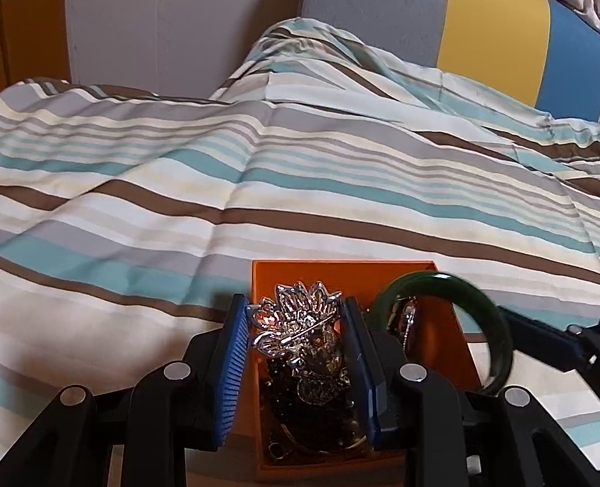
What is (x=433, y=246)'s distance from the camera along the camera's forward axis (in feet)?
0.905

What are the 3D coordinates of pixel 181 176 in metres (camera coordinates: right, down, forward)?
(-0.096, -0.053, 0.271)

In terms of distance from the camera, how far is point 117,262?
0.220 m

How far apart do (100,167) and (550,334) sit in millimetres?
356

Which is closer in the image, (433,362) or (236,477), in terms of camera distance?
(236,477)

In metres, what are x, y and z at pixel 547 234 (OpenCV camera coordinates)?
(0.276, -0.006, 0.323)

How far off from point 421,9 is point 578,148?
64.3cm

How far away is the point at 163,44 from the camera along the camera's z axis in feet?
3.540

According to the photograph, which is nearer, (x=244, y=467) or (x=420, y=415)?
(x=420, y=415)

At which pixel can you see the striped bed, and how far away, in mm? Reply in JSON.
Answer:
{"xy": [125, 210], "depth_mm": 239}

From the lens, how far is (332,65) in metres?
0.576

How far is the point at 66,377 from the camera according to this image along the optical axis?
0.158 metres

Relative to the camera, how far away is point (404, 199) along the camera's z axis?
31.0 centimetres

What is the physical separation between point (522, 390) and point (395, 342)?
0.129 feet

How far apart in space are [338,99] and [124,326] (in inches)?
15.74

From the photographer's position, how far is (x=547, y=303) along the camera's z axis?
0.828 feet

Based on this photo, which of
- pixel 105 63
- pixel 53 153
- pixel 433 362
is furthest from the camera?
pixel 105 63

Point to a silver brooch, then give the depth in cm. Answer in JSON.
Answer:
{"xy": [296, 324], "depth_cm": 11.9}

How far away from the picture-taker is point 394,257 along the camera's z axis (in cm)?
25.8
